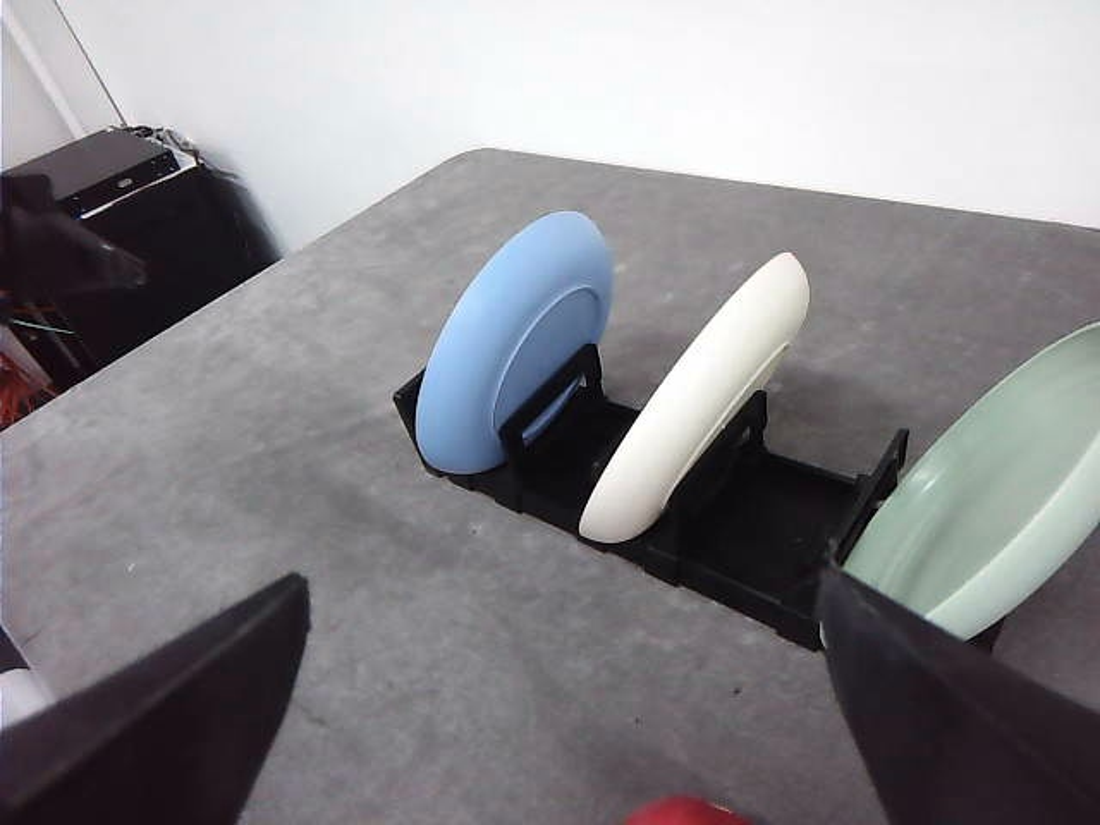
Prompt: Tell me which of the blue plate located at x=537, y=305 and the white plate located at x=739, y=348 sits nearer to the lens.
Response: The white plate

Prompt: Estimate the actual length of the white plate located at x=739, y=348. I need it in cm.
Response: 17.6 centimetres

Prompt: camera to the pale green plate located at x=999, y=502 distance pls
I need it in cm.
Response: 41.4 centimetres

